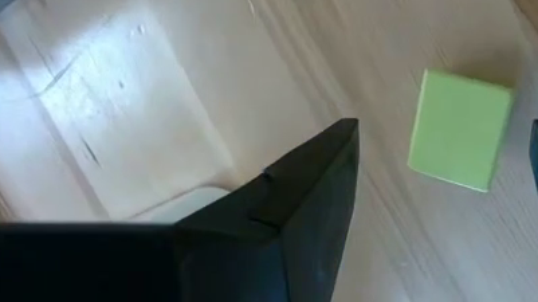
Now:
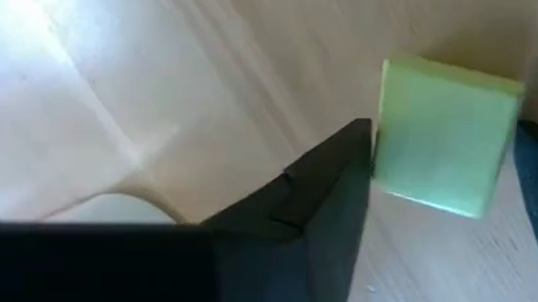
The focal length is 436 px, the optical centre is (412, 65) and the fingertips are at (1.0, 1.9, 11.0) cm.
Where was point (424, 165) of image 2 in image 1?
[445, 150]
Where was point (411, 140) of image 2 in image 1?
[436, 132]
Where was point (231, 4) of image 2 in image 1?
[313, 40]
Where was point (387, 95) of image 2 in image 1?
[424, 99]
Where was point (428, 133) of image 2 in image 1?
[449, 126]
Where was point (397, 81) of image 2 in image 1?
[431, 88]
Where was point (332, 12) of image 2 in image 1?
[383, 44]
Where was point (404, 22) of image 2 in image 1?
[432, 50]
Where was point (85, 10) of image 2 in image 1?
[208, 45]
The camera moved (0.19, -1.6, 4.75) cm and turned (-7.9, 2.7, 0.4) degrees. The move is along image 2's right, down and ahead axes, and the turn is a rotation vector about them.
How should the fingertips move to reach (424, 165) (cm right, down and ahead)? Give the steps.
In image 1: (445, 150)
Lens distortion: small
Without the rotation = (445, 150) rotated by (7.9, -2.7, -0.4) degrees = (424, 89)
Parallax in y = 89 - 165 = -76 px
Pixels from centre = 89 - 65 = 24 px
Depth = (focal length * move down - pixels from centre * move ahead) / parallax = (436 * (-1.6) - 24 * 4.75) / (-76) = (-697.6 - 114) / (-76) = -811.6 / (-76) = 10.7 cm
Right of the camera = (x - centre x) * depth / focal length = (424 - 412) * 10.7 / 436 = 0.3 cm
Down from the camera = (y - centre y) * depth / focal length = (165 - 65) * 10.7 / 436 = 2.5 cm
From the fingertips = (right, down, depth) - fingertips = (0.3, 2.5, 10.7) - (1.0, 1.9, 11.0) = (-0.7, 0.6, -0.3) cm
Would the fingertips close on that exact spot? yes
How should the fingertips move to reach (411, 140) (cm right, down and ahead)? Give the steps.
In image 1: (436, 132)
Lens distortion: small
Without the rotation = (436, 132) rotated by (7.9, -2.7, -0.4) degrees = (415, 71)
Parallax in y = 71 - 140 = -69 px
Pixels from centre = 71 - 65 = 6 px
Depth = (focal length * move down - pixels from centre * move ahead) / parallax = (436 * (-1.6) - 6 * 4.75) / (-69) = (-697.6 - 28.5) / (-69) = -726.1 / (-69) = 10.5 cm
Right of the camera = (x - centre x) * depth / focal length = (411 - 412) * 10.5 / 436 = 0.0 cm
Down from the camera = (y - centre y) * depth / focal length = (140 - 65) * 10.5 / 436 = 1.8 cm
From the fingertips = (right, down, depth) - fingertips = (0.0, 1.8, 10.5) - (1.0, 1.9, 11.0) = (-1.0, -0.1, -0.5) cm
Would the fingertips close on that exact spot? yes
